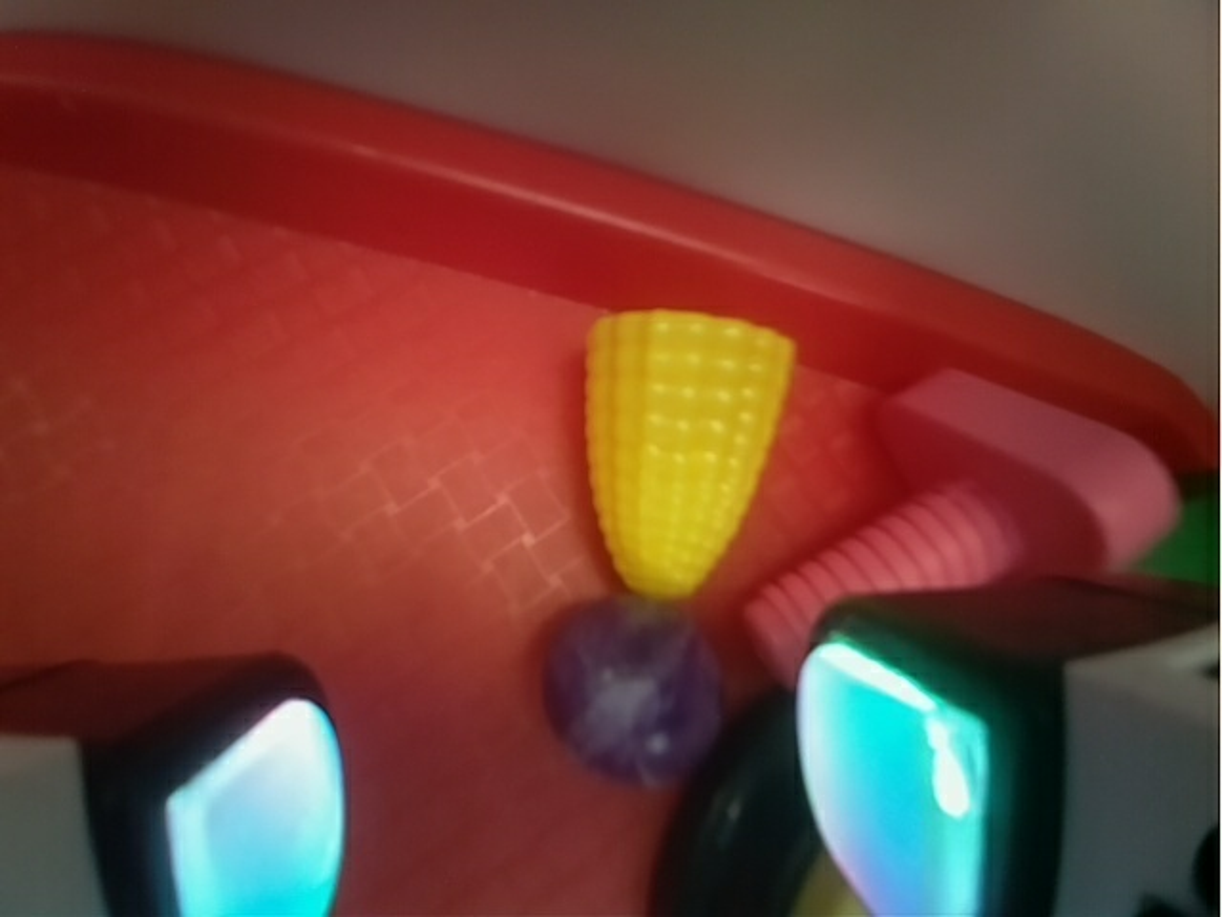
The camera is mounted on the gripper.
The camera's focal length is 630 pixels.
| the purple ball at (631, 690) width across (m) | 0.025 |
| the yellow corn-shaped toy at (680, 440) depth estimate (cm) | 9.1 |
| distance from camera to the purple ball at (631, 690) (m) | 0.084 |
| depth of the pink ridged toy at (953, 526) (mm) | 96 |
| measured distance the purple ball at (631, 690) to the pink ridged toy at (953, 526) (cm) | 5.7 |
